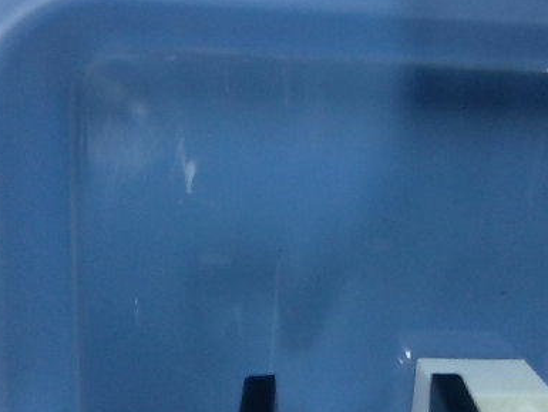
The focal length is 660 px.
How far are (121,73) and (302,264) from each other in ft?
0.224

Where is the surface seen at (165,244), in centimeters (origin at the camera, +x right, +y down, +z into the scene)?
(-2.8, 1.0, 17.5)

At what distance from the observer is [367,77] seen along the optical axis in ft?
0.552

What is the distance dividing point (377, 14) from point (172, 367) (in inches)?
4.24

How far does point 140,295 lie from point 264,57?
70mm

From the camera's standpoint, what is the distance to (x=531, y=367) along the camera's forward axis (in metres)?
0.192

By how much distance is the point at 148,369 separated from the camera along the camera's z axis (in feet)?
0.601

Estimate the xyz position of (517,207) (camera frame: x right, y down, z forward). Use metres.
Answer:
(0.067, 0.000, 0.180)

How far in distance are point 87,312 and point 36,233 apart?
3.1 cm

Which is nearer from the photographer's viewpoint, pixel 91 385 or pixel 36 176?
pixel 36 176

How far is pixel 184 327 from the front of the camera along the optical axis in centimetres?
18.1

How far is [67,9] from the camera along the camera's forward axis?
13.3cm

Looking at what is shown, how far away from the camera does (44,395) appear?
0.167m

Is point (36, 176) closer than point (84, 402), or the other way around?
point (36, 176)

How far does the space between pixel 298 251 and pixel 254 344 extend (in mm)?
29

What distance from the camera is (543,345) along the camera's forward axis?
0.625 feet

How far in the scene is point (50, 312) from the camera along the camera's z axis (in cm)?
16.6

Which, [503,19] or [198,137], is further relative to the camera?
[198,137]

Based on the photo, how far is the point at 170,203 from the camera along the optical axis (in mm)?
173

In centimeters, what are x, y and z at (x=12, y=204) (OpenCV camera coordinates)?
(-5.7, 0.0, 14.7)

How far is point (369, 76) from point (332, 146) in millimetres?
20
